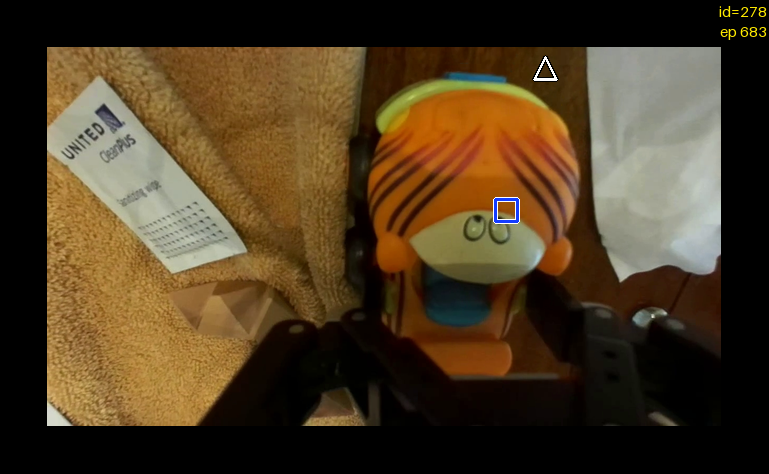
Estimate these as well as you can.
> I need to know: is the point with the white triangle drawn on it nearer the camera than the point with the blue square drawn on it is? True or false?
False
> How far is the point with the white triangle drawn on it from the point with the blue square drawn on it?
8.0 cm
